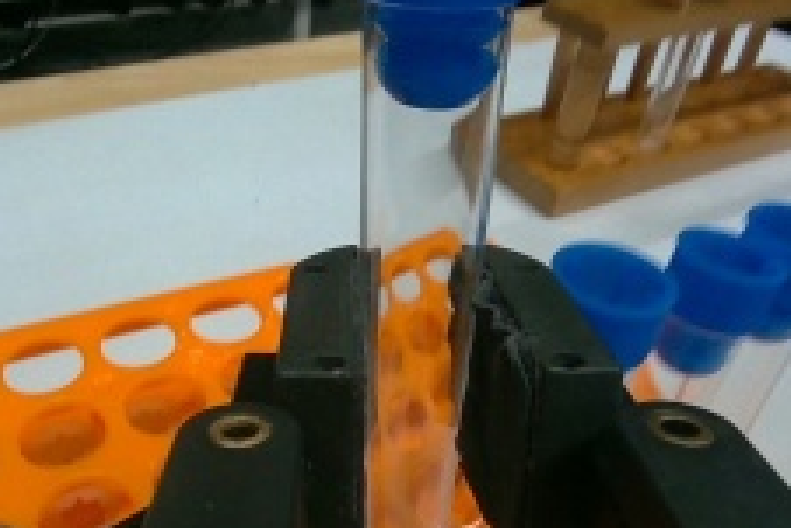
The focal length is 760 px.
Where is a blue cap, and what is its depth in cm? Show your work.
Location: (617, 284)
Edges: (586, 243), (653, 333)
Apparent size = √((653 − 586)² + (333 − 243)²) = 112 px
Real size ≈ 1.4 cm
Distance = focal length × real size / apparent size = 760 × 1.4 / 112 = 9.5 cm
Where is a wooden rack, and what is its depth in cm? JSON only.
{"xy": [757, 110], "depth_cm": 41.3}
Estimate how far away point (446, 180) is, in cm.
6.9
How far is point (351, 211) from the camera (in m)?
0.328
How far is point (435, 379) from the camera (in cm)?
8.0
